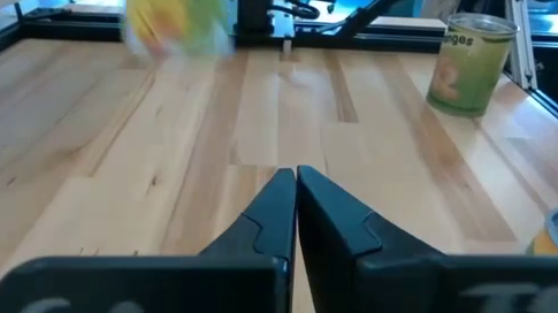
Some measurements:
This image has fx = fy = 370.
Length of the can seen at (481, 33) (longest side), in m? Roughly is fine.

I'd say 0.11 meters.

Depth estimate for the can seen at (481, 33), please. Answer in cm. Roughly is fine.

It's 37 centimeters away.

